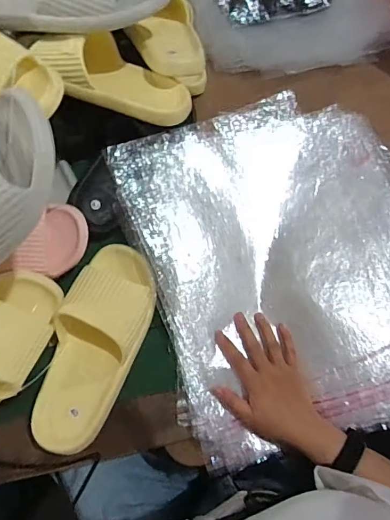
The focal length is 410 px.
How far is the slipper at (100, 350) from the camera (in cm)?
51.2
